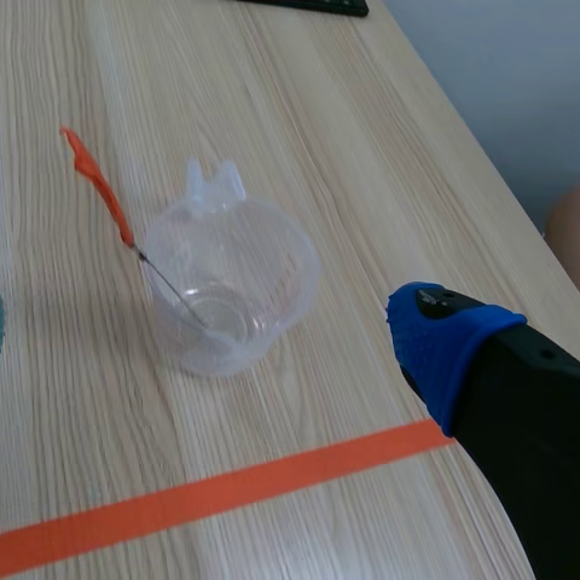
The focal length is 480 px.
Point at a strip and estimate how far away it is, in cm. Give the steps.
Position in the image: (46, 543)
Edges: (145, 495), (155, 531)
Apparent size = √((155 − 145)² + (531 − 495)²) = 37 px
True size ≈ 1.9 cm
Depth = focal length × true size / apparent size = 480 × 1.9 / 37 = 24.6 cm
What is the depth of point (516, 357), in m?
0.076
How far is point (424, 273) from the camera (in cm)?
40.0
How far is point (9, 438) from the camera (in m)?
0.259
